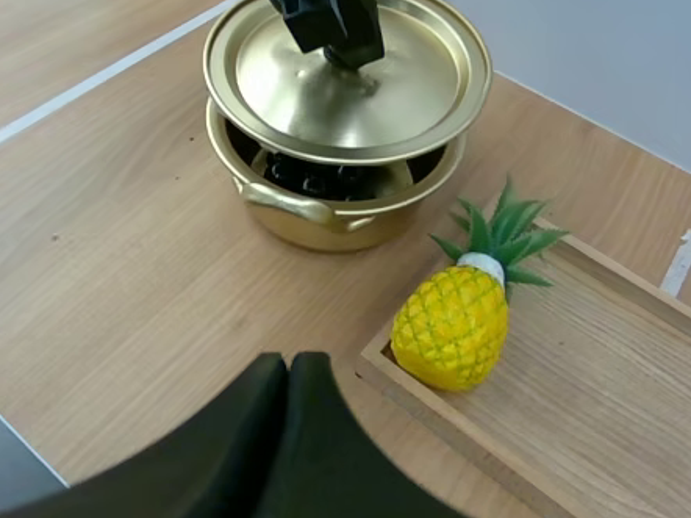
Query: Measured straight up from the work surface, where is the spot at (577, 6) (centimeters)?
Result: It's 8.8 centimeters up.
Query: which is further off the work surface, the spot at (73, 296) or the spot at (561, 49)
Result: It's the spot at (561, 49).
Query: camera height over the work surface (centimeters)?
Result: It's 33.7 centimeters up.
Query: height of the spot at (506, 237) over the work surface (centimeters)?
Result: Its height is 5.9 centimeters.
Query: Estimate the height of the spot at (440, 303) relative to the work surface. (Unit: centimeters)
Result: It's 6.5 centimeters up.
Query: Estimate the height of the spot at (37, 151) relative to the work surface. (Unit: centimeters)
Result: Its height is 0.0 centimeters.
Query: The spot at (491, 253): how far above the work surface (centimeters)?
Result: Its height is 6.0 centimeters.
